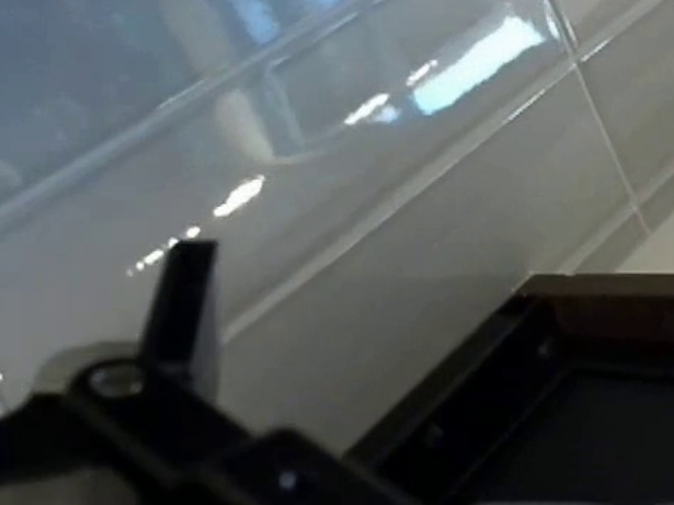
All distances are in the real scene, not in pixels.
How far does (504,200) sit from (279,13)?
177mm

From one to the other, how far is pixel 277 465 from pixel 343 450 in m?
0.442

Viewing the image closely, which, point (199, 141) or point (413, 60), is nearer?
point (199, 141)

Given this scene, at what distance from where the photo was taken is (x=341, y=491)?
9.2 cm

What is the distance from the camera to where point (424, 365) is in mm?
562

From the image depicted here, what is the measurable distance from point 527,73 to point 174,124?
23.5 centimetres

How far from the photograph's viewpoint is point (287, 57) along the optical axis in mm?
509

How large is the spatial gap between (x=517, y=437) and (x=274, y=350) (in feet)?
0.453

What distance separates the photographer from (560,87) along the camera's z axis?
0.626 m

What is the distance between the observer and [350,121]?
1.745ft

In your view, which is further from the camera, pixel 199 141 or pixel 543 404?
pixel 543 404

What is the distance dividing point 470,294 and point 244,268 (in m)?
0.146

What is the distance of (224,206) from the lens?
489 mm

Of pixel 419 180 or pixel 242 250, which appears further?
pixel 419 180

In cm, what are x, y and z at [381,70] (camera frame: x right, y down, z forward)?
(2.3, -9.6, 54.4)

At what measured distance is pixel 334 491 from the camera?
92 mm

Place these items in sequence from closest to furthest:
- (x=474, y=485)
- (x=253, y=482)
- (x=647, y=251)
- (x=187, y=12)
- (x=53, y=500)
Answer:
1. (x=253, y=482)
2. (x=53, y=500)
3. (x=187, y=12)
4. (x=474, y=485)
5. (x=647, y=251)

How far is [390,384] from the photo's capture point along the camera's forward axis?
54.8cm

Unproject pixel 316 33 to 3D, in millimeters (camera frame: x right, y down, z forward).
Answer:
(-11, -110, 519)

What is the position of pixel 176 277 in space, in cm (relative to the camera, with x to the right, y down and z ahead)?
(-2.2, 0.3, 14.2)

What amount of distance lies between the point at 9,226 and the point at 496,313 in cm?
28.0

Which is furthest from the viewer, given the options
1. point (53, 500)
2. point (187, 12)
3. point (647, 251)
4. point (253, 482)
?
point (647, 251)

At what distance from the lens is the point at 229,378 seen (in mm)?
491
